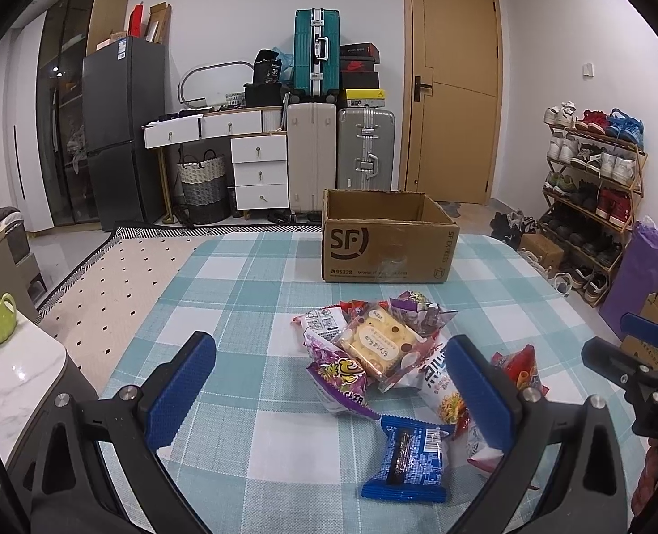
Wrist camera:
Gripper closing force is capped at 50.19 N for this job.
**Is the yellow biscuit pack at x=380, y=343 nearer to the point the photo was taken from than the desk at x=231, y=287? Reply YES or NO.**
YES

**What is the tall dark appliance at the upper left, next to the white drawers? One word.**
Refrigerator

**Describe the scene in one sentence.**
Two black grippers with blue pads reach over a checked tablecloth holding a pile of packaged snacks and a cardboard box, in a room with luggage, a fridge and a shoe rack.

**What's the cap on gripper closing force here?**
The gripper closing force is capped at 50.19 N.

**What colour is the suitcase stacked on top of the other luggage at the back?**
Teal green

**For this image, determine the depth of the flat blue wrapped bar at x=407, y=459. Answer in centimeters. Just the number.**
22

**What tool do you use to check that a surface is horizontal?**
A spirit level

